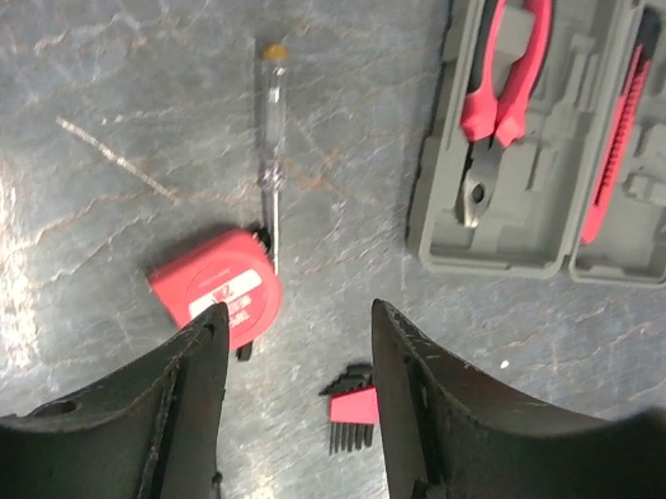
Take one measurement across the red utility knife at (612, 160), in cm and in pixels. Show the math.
True size ≈ 16.0 cm
Edges: (589, 243), (654, 11)
Size in pixels = √((654 - 589)² + (243 - 11)²) = 241 px
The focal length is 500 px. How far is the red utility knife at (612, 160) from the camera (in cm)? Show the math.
Depth = focal length · true size / size in pixels = 500 · 16.0 / 241 = 33.2 cm
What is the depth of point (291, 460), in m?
0.328
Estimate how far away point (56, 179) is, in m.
0.237
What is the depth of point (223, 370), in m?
0.138
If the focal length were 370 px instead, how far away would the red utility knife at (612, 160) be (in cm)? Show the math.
Depth = focal length · true size / size in pixels = 370 · 16.0 / 241 = 24.6 cm
